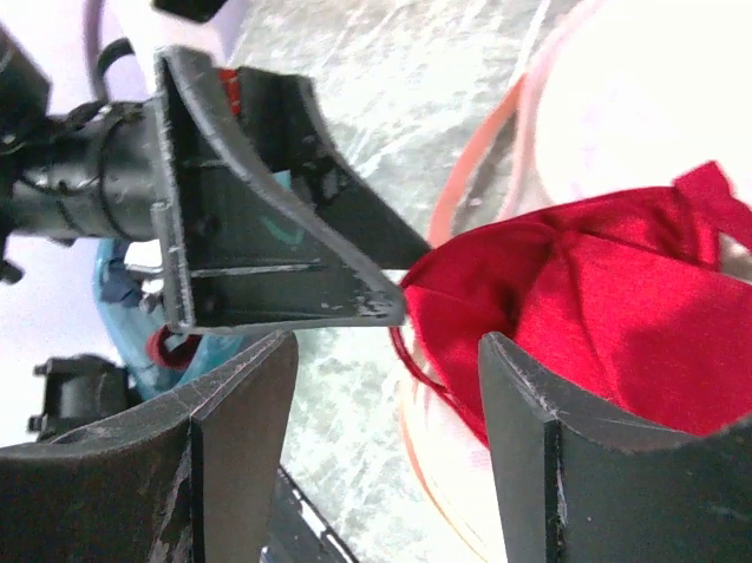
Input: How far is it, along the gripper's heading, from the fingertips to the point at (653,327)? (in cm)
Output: approximately 3.5 cm
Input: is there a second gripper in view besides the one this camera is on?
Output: Yes, on the left
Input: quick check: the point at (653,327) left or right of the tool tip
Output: right
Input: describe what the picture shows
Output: A black robot gripper on the left is at the edge of a piece of dark red fabric over a mottled pale surface, with white items with pinkish edging nearby, a blue container at left and the camera's own gripper fingers at the bottom.
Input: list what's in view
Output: red fabric, black grippers, white items with pinkish edging, blue container, mottled pale surface
